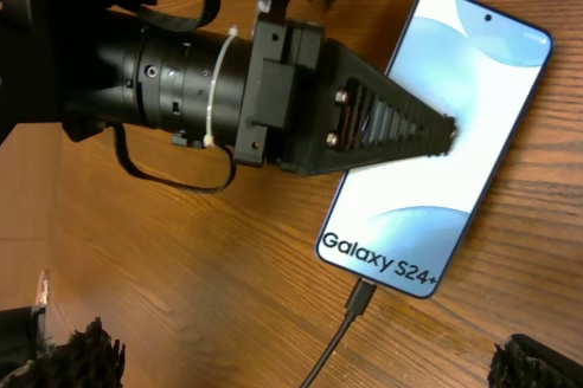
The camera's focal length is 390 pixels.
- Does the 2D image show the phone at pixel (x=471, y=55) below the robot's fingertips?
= no
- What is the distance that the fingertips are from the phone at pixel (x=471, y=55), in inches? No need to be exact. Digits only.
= 7
